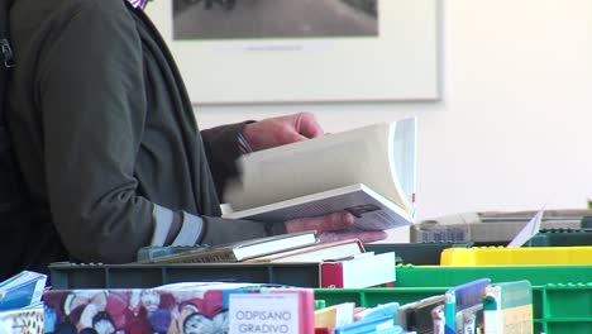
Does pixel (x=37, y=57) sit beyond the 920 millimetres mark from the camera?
yes
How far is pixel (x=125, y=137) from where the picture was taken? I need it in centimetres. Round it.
209 centimetres from the camera.
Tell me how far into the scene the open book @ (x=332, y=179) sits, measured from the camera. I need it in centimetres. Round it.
Somewhere near 214 centimetres.
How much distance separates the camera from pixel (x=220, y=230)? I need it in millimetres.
Approximately 2120 millimetres.
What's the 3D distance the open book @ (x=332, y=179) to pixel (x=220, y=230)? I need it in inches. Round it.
The distance is about 6 inches.
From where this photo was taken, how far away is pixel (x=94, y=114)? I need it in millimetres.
About 2071 millimetres from the camera.
